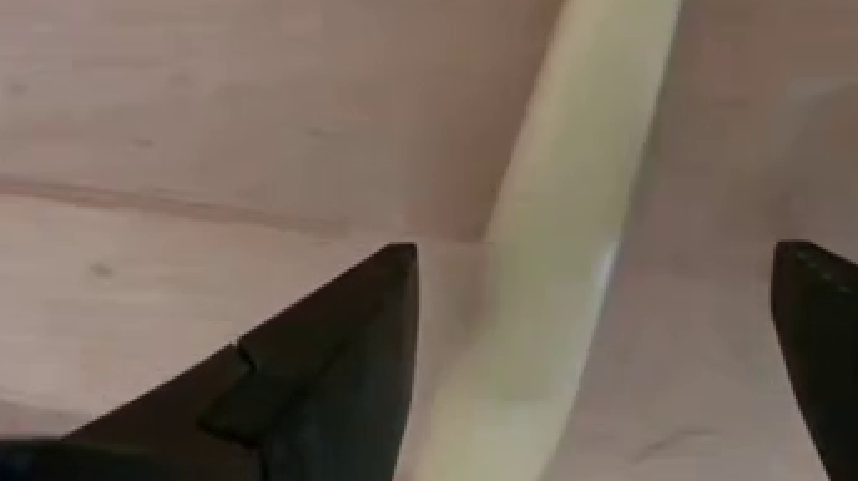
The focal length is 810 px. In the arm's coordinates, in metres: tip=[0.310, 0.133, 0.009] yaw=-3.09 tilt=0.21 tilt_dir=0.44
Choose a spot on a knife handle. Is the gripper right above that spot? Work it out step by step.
Knife handle: at (572, 183)
Going straight down, the gripper lands at: (595, 257)
Gap right in the picture ≈ -0.003 m
Gap up in the picture ≈ 0.010 m
Picture right, in the arm's axes = (cos(yaw), sin(yaw)) = (cos(-3.09), sin(-3.09)) = (-0.999, -0.052)
Picture up, in the arm's axes = (-sin(yaw), cos(yaw)) = (0.052, -0.999)
Move = gap right · picture right + gap up · picture up = -0.003 · (-0.999, -0.052) + 0.010 · (0.052, -0.999) = (0.004, -0.010) m
New position = tip + move = (0.310, 0.133) + (0.004, -0.010) = (0.314, 0.123) m
Distance to move = √(0.004² + (-0.010)²) = 0.011 m
Lined up (within 0.02 m)? 0.011 < 0.02, so yes
